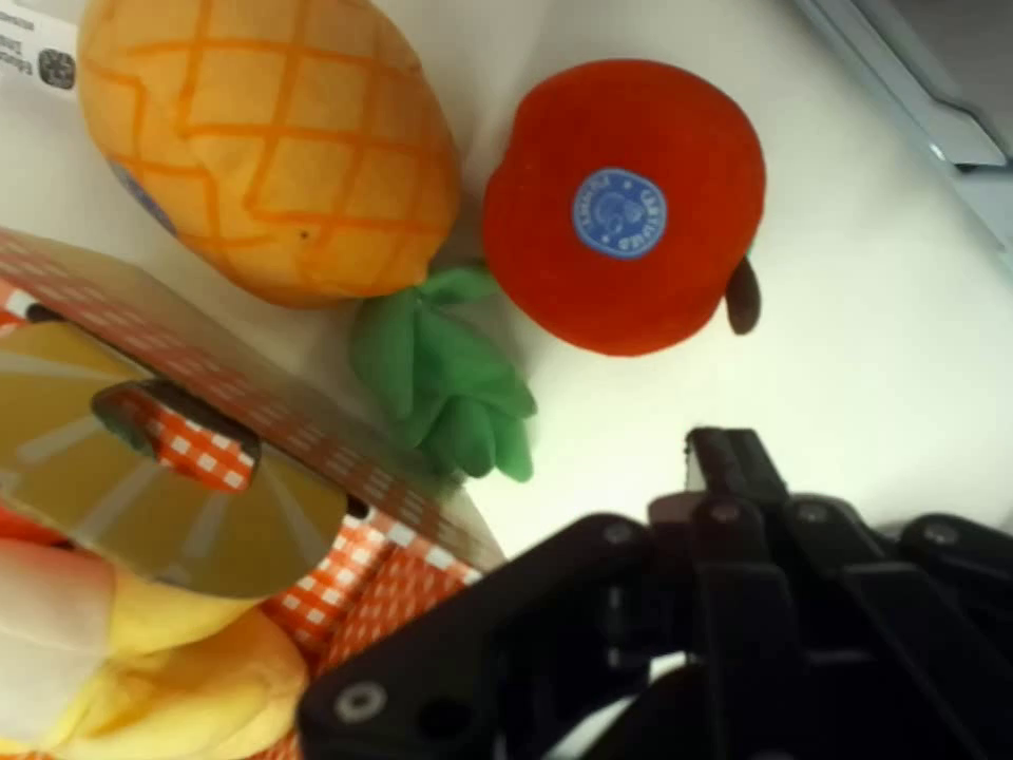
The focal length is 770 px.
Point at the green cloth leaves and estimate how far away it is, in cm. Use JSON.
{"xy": [458, 381], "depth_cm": 23.4}
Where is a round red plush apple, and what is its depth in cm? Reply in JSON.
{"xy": [627, 212], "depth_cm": 18.8}
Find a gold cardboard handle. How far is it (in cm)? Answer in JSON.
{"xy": [132, 511], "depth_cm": 15.0}
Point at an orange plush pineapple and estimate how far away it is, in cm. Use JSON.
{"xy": [268, 158], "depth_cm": 17.8}
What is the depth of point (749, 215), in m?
0.191
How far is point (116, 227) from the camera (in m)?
0.262
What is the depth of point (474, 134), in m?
0.252
